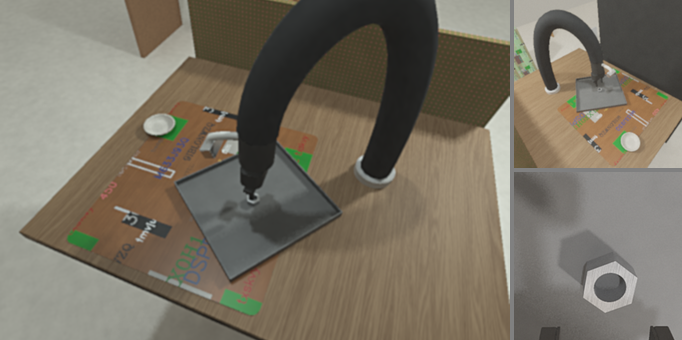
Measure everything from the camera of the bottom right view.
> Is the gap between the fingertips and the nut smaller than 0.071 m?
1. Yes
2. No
1.
